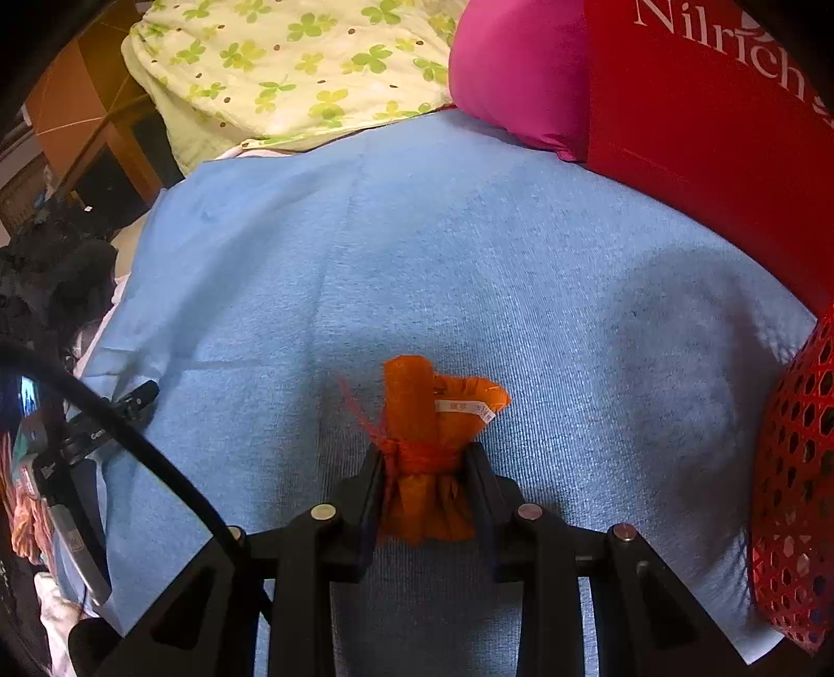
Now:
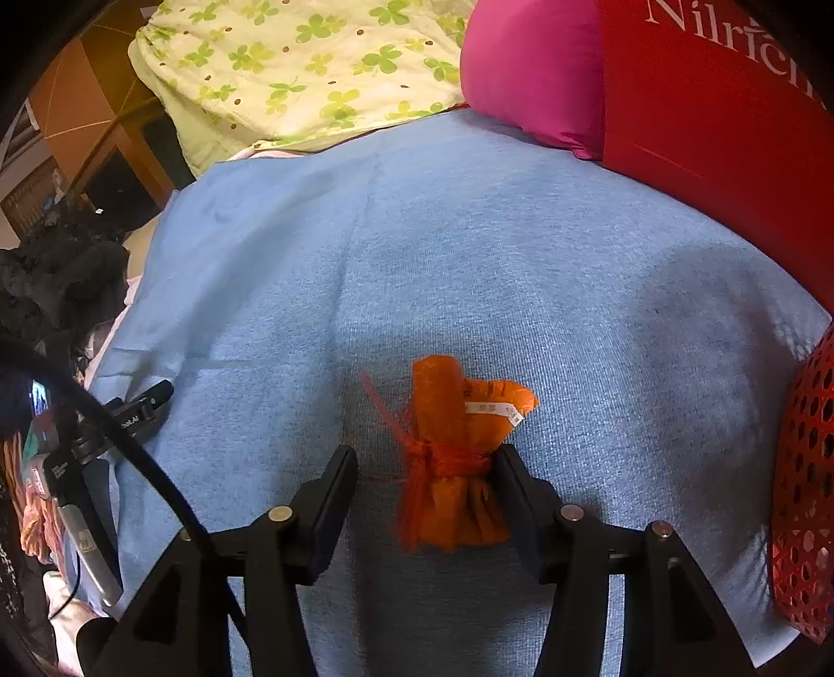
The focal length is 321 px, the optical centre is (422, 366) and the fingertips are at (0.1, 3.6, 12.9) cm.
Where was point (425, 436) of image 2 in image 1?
[394, 435]
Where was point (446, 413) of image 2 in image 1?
[415, 412]
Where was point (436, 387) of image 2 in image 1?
[404, 387]
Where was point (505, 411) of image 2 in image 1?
[476, 409]
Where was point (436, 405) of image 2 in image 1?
[405, 405]
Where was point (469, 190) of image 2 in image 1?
[450, 192]
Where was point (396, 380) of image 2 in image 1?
[372, 383]
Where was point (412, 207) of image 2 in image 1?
[393, 209]
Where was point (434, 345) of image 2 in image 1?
[409, 348]
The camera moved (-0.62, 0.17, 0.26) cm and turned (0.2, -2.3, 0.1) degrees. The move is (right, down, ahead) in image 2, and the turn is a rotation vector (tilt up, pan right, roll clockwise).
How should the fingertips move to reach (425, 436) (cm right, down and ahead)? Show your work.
In image 1: (394, 435)
Lens distortion: small
With the camera's turn undone = (394, 435) rotated by (-0.2, 2.3, -0.1) degrees = (407, 436)
Disparity in x = 407 - 425 = -18 px
Pixels from centre = 407 - 422 = -15 px
Depth = (focal length · move right - pixels from centre · move ahead) / disparity = (321 · (-0.62) - (-15) · 0.26) / (-18) = (-199.02 - (-3.9)) / (-18) = -195.12 / (-18) = 10.8 cm
Right of the camera = (x - centre x) · depth / focal length = (425 - 422) · 10.8 / 321 = 0.1 cm
Down from the camera = (y - centre y) · depth / focal length = (436 - 366) · 10.8 / 321 = 2.4 cm
Offset = (right, down, depth) - fingertips = (0.1, 2.4, 10.8) - (0.1, 3.6, 12.9) = (0.0, -1.2, -2.1) cm
Between the fingers? maybe
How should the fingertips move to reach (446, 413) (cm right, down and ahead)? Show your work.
In image 1: (415, 412)
Lens distortion: small
With the camera's turn undone = (415, 412) rotated by (-0.2, 2.3, -0.1) degrees = (428, 413)
Disparity in x = 428 - 446 = -18 px
Pixels from centre = 428 - 422 = 6 px
Depth = (focal length · move right - pixels from centre · move ahead) / disparity = (321 · (-0.62) - 6 · 0.26) / (-18) = (-199.02 - 1.56) / (-18) = -200.58 / (-18) = 11.1 cm
Right of the camera = (x - centre x) · depth / focal length = (446 - 422) · 11.1 / 321 = 0.8 cm
Down from the camera = (y - centre y) · depth / focal length = (413 - 366) · 11.1 / 321 = 1.6 cm
Offset = (right, down, depth) - fingertips = (0.8, 1.6, 11.1) - (0.1, 3.6, 12.9) = (0.7, -2.0, -1.8) cm
Between the fingers? no
